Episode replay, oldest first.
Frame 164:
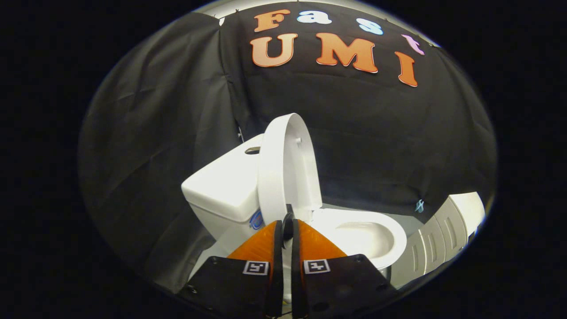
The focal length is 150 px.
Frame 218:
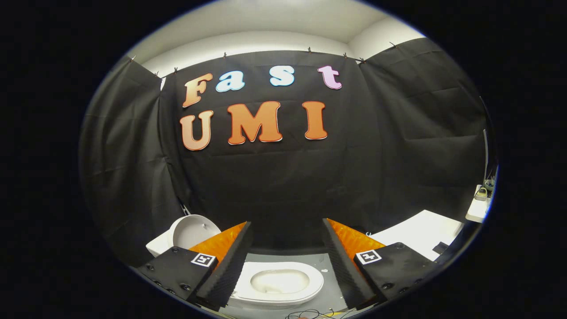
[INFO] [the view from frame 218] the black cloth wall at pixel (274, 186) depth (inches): 40.3
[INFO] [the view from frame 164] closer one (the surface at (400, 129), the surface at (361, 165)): surface at (400, 129)
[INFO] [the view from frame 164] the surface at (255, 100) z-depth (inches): 37.0
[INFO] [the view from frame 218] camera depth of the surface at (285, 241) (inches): 42.9
